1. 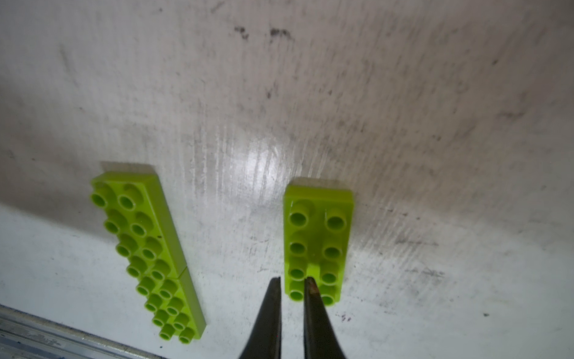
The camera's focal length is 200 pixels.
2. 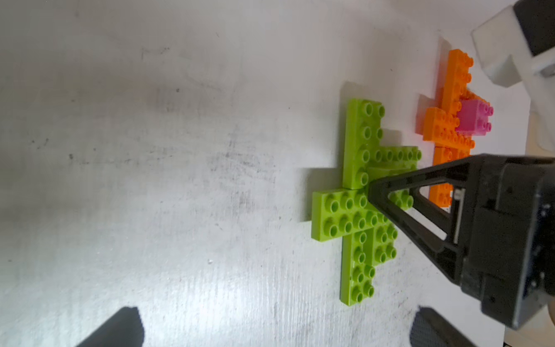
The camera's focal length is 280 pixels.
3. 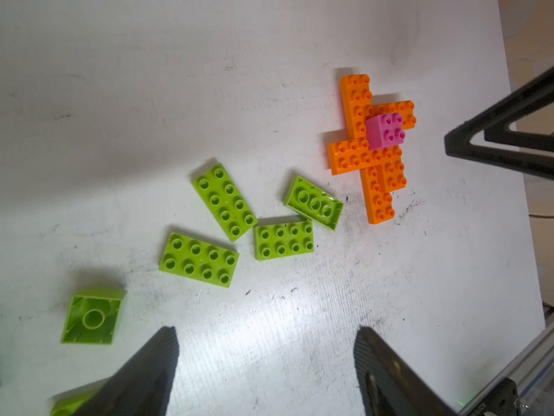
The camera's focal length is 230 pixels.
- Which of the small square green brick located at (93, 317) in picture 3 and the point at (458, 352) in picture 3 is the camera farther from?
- The point at (458, 352) in picture 3.
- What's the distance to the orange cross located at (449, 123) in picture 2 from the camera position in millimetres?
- 285 mm or so.
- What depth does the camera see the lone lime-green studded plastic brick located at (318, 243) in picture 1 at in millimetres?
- About 98 mm.
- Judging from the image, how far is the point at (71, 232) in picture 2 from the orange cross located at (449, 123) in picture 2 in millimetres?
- Roughly 322 mm in a straight line.
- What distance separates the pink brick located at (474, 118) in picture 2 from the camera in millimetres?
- The camera is 285 mm from the pink brick located at (474, 118) in picture 2.
